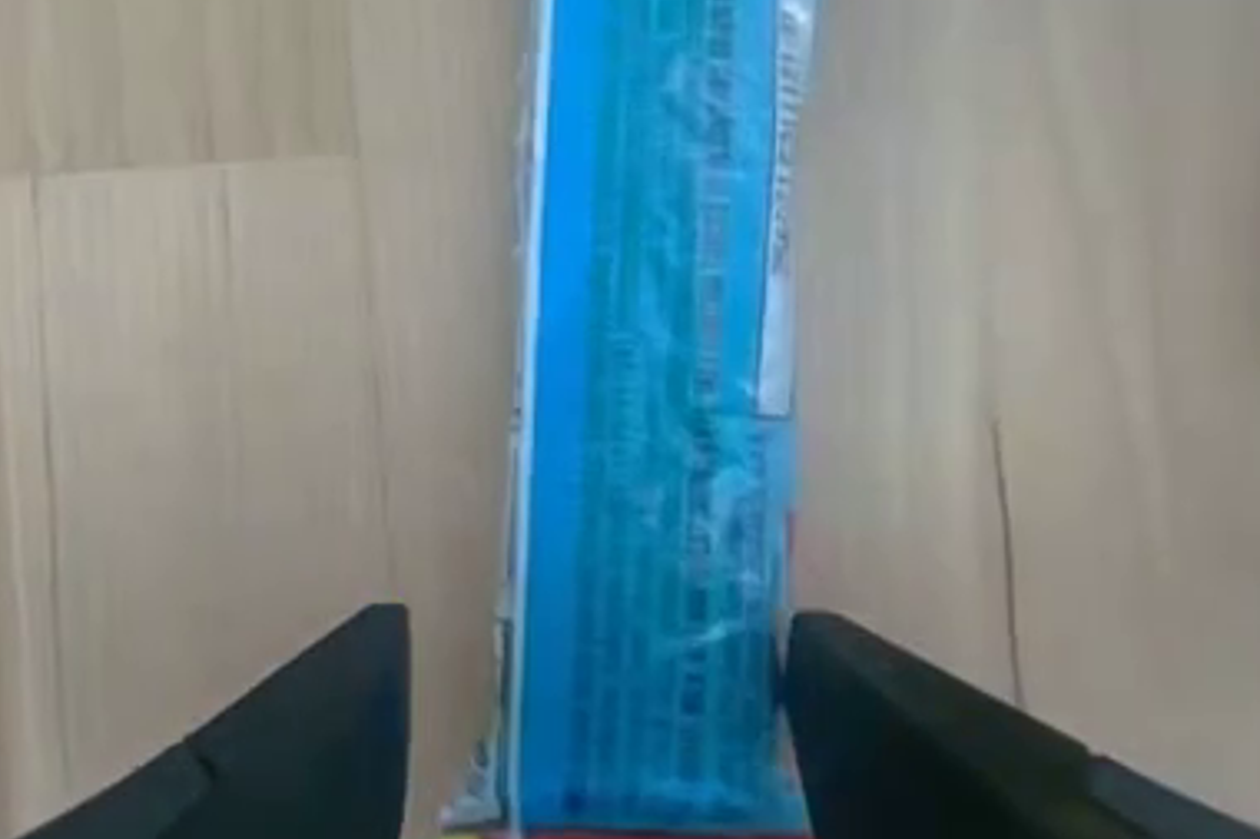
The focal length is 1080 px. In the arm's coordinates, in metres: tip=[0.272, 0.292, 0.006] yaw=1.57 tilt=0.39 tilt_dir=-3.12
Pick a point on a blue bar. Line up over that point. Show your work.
Blue bar: at (651, 392)
Where the gripper would land: (608, 674)
Error right in the picture ≈ 0.003 m
Error up in the picture ≈ 0.028 m
Picture right, in the arm's axes = (cos(yaw), sin(yaw)) = (cos(1.57), sin(1.57)) = (0.001, 1.000)
Picture up, in the arm's axes = (-sin(yaw), cos(yaw)) = (-1.000, 0.001)
Move = error right × picture right + error up × picture up = 0.003 × (0.001, 1.000) + 0.028 × (-1.000, 0.001) = (-0.028, 0.003) m
Target = tip + move = (0.272, 0.292) + (-0.028, 0.003) = (0.244, 0.295) m
Length of the move = √((-0.028)² + 0.003²) = 0.028 m
Lined up to begin with (within 0.02 m)? 0.028 ≥ 0.02, so no
